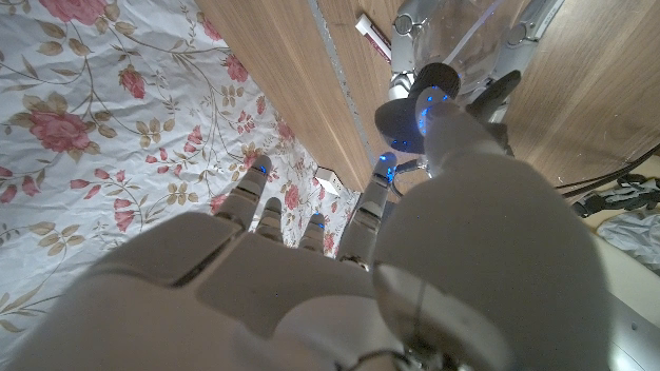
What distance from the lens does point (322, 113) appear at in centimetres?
59.2

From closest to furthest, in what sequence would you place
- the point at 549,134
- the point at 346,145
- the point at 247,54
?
the point at 549,134 < the point at 247,54 < the point at 346,145

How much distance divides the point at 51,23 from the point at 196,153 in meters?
0.24

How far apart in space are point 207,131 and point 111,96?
154mm

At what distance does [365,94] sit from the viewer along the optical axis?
1.533 feet

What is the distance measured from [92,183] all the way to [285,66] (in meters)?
0.38

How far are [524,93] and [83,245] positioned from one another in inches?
27.40

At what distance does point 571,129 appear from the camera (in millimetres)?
339

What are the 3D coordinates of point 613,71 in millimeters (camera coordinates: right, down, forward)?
(311, -116, 260)

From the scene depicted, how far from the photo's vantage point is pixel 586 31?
24.2cm

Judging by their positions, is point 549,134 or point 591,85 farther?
point 549,134

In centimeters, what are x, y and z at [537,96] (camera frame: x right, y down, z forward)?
(28.2, -11.2, 32.2)

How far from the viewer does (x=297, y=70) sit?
0.49 meters

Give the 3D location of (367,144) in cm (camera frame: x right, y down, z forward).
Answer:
(10.0, -9.9, 63.1)

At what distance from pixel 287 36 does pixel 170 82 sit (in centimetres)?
22.8

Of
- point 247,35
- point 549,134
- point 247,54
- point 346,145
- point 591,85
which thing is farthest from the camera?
point 346,145

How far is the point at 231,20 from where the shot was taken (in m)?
0.45

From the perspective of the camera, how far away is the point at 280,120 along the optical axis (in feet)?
2.27

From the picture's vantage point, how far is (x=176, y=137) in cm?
46.1

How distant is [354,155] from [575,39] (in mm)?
499

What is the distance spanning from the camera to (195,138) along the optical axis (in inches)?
19.31

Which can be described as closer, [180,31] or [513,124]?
[513,124]

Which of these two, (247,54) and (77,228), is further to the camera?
(247,54)
